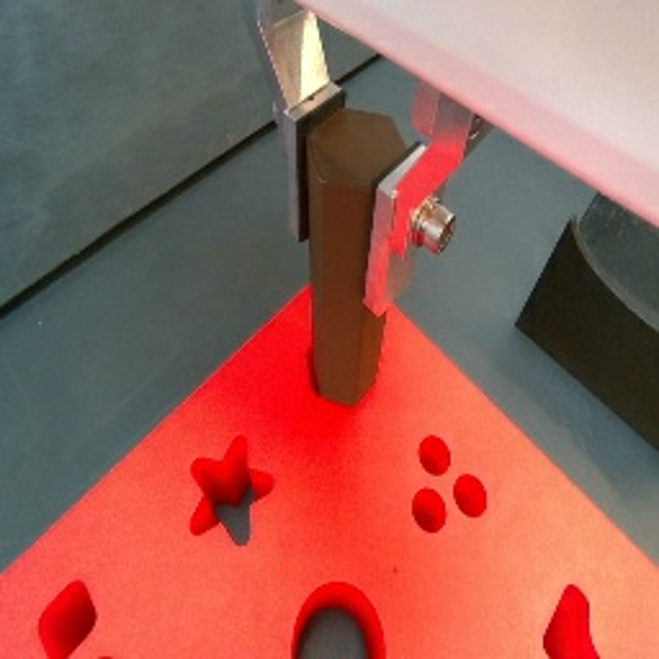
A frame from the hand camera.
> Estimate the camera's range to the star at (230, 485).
About 20.1 cm.
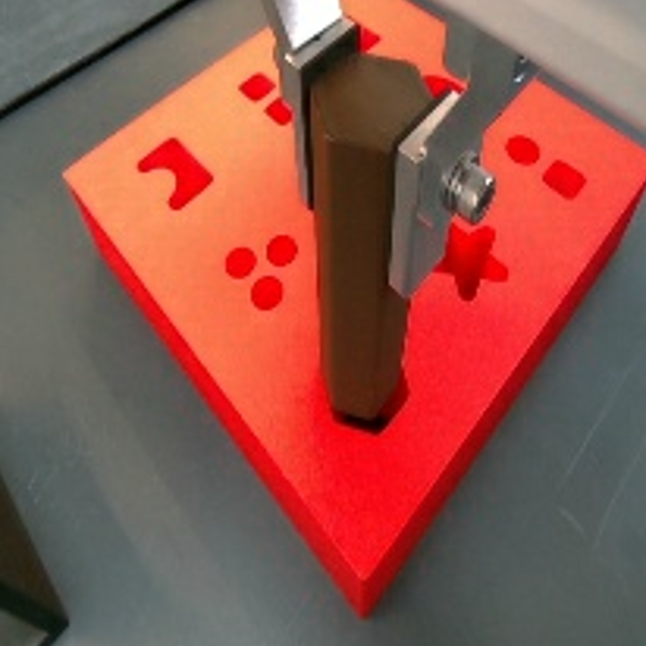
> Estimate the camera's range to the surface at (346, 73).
About 13.5 cm.
